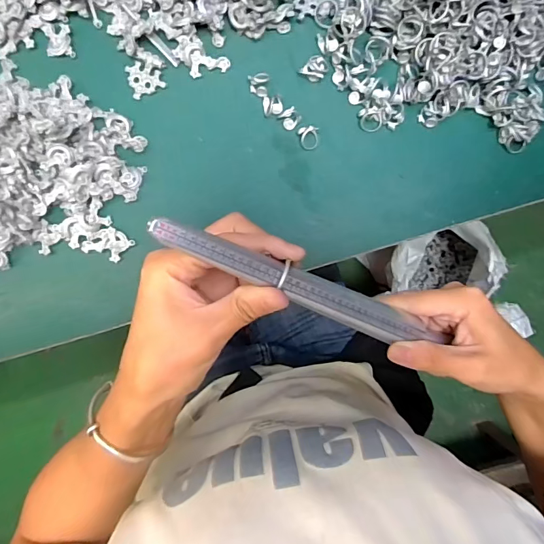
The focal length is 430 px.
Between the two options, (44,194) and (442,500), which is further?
(44,194)

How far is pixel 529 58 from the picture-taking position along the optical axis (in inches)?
16.04

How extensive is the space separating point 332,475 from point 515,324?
0.883m

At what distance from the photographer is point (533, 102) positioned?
41.1 cm

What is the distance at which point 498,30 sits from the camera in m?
0.408

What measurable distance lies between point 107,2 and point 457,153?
374 mm

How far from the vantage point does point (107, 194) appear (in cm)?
41.0

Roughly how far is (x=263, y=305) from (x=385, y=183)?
0.268 meters

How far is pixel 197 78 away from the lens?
1.379 feet

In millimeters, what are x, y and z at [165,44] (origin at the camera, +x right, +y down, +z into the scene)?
(-104, -223, 417)

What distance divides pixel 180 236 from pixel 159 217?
0.837ft

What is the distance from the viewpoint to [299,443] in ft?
0.915

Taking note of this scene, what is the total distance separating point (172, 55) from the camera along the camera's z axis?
16.46 inches

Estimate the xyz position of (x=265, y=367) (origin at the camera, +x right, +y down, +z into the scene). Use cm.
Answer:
(-0.9, 12.2, 54.3)

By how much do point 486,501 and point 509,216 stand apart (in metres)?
1.027

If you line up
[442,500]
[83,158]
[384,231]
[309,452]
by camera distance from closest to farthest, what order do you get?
[442,500]
[309,452]
[83,158]
[384,231]

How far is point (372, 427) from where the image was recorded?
28.5 centimetres

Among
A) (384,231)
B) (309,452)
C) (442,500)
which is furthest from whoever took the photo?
(384,231)

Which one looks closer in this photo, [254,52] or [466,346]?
[466,346]

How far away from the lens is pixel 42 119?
0.403 meters

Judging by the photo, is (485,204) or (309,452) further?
(485,204)

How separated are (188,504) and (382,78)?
0.398 m

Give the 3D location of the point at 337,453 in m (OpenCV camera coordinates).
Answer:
(0.041, 0.113, 0.265)
